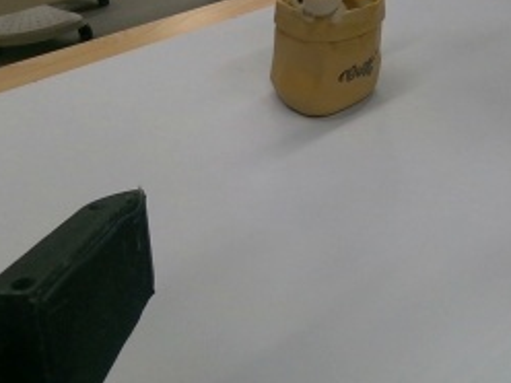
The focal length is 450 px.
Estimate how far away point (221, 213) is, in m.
0.27
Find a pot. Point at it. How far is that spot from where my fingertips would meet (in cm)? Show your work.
Where the fingertips would meet: at (333, 214), depth ≈ 11.4 cm
Pot: at (328, 46), depth ≈ 29.9 cm
Forward = object depth − fingertip depth = 29.9 − 11.4 = 18.5 cm
Right of the fingertips ≈ 1.2 cm
Down from the fingertips ≈ -10.0 cm
Total distance = √(forward² + right² + down²) = √(18.5² + 1.2² + (-10.0)²) = 21.1 cm
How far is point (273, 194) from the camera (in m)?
0.28
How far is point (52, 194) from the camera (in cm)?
28.8
